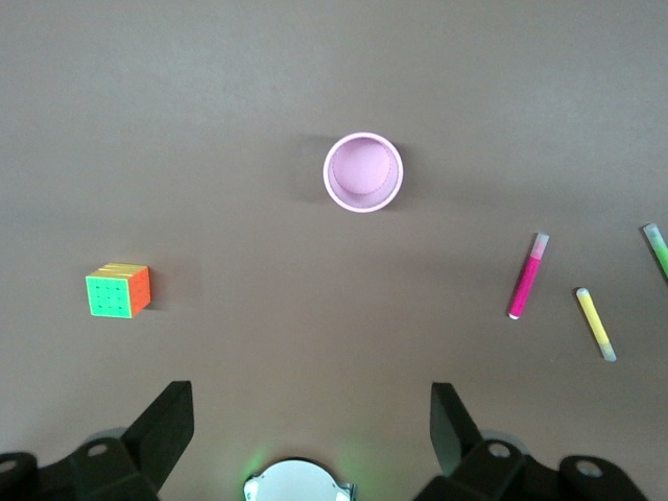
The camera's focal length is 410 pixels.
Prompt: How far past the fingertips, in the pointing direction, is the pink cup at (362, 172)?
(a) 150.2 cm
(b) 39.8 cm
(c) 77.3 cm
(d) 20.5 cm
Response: (b) 39.8 cm

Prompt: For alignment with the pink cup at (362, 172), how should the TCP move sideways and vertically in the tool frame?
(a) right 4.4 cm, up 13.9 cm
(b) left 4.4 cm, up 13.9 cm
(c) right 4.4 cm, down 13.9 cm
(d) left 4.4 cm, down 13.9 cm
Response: (a) right 4.4 cm, up 13.9 cm

